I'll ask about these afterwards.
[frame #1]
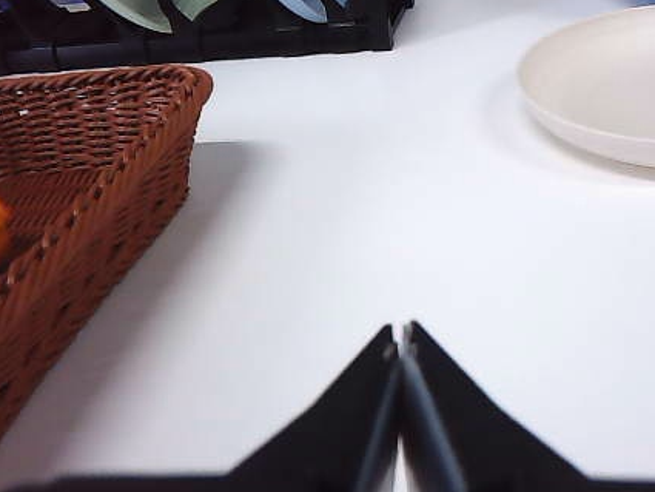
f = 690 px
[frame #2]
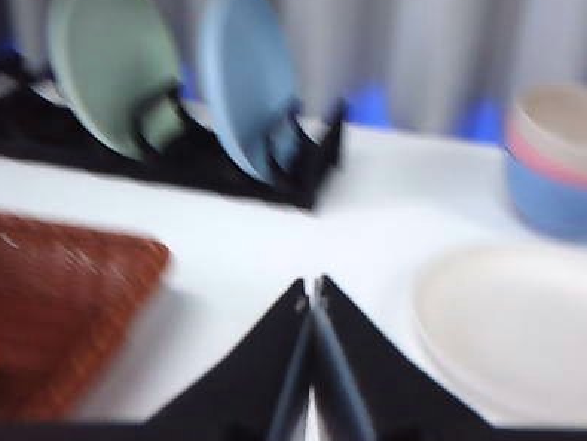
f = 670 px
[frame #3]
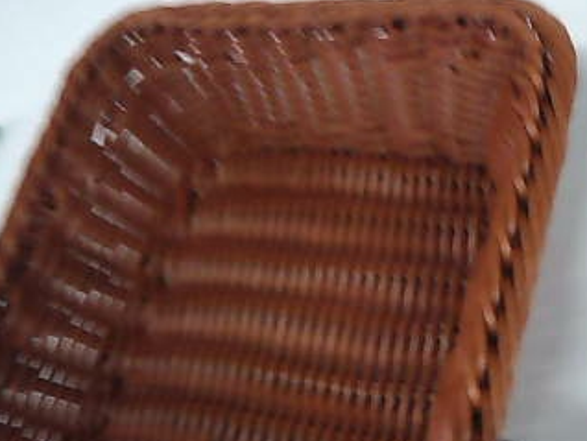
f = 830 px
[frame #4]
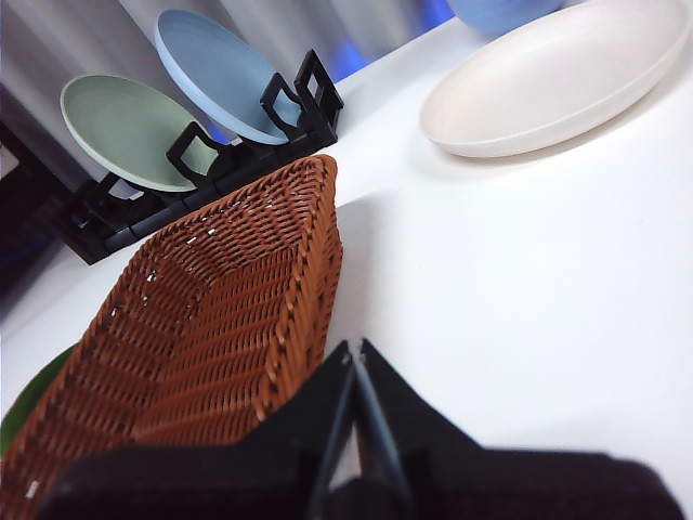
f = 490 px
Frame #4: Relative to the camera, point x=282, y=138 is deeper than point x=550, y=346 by 344 mm.
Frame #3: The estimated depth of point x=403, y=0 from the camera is 287 mm.
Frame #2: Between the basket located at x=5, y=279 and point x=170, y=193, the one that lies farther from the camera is point x=170, y=193.
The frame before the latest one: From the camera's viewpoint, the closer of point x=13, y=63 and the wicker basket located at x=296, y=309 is the wicker basket located at x=296, y=309.
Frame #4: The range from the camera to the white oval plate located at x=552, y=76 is 405 mm.
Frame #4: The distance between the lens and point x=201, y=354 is 350 mm.
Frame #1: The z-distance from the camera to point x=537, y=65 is 428 mm.
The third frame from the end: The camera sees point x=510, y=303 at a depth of 534 mm.
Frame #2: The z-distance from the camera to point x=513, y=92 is 787 mm.
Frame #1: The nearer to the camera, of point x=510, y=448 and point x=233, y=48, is point x=510, y=448.
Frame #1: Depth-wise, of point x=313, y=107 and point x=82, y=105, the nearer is point x=82, y=105.
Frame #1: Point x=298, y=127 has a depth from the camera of 472 mm.
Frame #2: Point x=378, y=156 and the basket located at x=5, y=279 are 422 mm apart.
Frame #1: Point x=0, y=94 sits 439 mm from the camera.
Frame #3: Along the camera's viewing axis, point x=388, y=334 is 299 mm out.
